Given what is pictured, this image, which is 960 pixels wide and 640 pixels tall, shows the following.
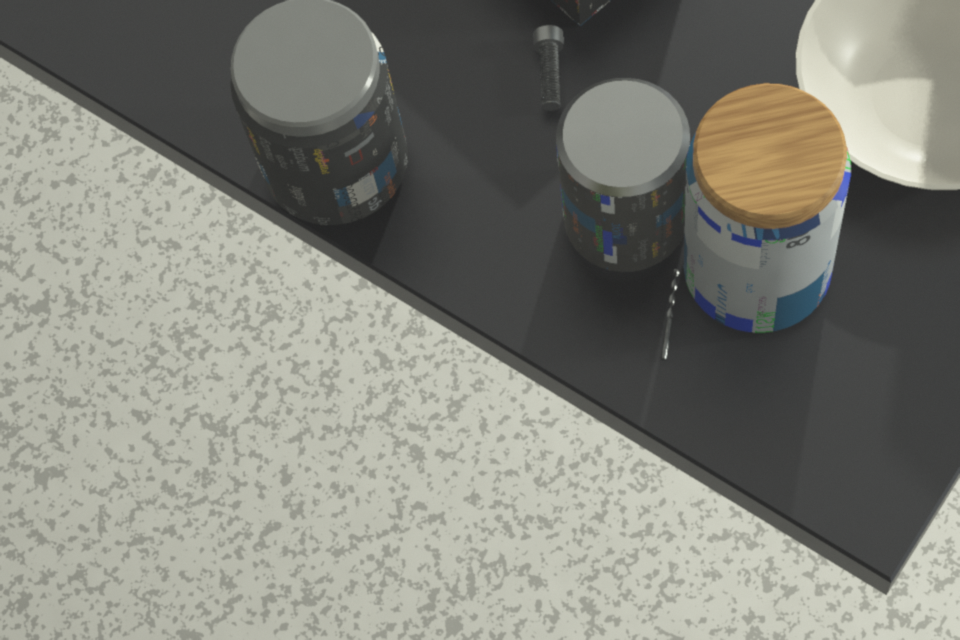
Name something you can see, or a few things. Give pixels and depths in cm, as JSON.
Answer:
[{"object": "jar", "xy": [764, 206], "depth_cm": 105.8}]

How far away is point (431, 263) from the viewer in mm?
1230

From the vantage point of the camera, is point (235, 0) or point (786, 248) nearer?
point (786, 248)

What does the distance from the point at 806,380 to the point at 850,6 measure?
0.777ft

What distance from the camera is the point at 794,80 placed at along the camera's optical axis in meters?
1.26

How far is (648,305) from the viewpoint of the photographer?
1209 mm

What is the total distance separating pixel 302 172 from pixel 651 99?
0.20 meters

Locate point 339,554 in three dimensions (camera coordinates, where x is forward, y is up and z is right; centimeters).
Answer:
(194.1, -22.2, -13.3)

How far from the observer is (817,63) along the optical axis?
1232 mm

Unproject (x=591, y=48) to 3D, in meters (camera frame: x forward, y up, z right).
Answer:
(1.278, 0.169, 0.069)

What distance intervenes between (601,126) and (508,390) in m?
0.88

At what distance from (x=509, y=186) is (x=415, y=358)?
30.65 inches

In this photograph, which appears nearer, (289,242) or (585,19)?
(585,19)

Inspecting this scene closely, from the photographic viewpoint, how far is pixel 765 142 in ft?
3.52

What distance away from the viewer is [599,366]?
119.6 centimetres

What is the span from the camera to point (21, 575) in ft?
6.42

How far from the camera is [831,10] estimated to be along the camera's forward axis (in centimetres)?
123.8

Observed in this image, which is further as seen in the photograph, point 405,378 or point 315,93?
point 405,378
